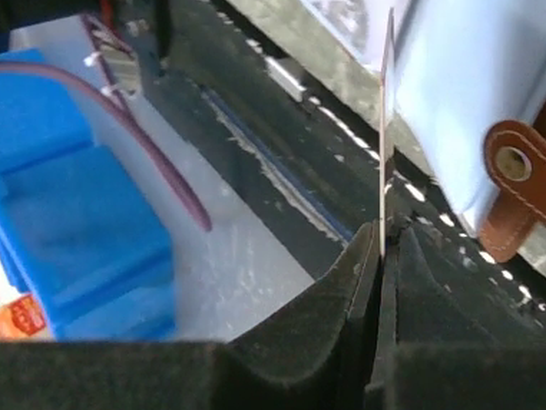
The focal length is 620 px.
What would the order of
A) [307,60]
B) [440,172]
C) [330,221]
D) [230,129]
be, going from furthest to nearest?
[230,129]
[330,221]
[307,60]
[440,172]

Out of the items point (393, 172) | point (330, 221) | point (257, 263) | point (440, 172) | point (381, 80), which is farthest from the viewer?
point (257, 263)

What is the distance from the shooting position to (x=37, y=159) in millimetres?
615

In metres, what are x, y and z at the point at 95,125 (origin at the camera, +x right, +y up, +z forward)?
(-0.165, 0.078, 0.640)

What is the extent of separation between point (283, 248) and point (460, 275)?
15.3 cm

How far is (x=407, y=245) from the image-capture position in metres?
0.120

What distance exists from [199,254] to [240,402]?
50.0cm

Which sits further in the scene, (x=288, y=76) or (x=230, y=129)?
(x=230, y=129)

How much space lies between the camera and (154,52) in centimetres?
41.1

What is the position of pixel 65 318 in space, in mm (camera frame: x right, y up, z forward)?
(-163, -91, 559)

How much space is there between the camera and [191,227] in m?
0.524

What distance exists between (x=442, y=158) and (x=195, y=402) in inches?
6.81

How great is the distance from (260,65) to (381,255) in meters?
0.219

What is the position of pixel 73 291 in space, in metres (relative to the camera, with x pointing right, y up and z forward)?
(-0.155, -0.068, 0.552)

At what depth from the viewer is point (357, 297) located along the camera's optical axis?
0.095 m

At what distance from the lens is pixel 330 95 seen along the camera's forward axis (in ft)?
0.918

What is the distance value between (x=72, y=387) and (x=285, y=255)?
1.154ft

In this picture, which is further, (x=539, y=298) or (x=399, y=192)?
(x=399, y=192)

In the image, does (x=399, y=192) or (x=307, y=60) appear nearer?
(x=399, y=192)

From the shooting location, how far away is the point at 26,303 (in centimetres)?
79.2

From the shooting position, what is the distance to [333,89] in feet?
0.896

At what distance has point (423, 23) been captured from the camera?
0.624ft

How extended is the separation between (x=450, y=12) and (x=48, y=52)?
549 millimetres
